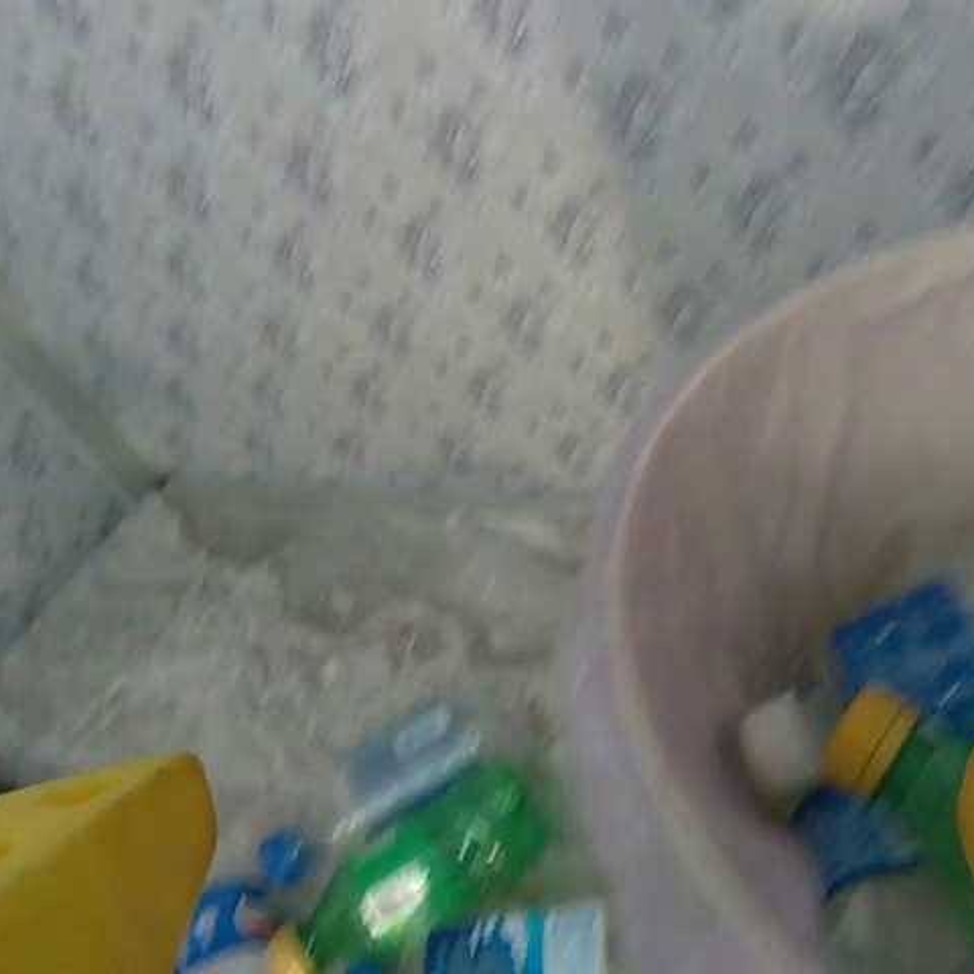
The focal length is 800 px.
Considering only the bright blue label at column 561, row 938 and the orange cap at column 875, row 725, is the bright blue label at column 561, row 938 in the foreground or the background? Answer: The background.
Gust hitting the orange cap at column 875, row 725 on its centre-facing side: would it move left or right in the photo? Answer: Right.
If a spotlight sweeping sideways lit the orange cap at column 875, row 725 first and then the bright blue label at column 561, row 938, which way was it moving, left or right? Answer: Left.
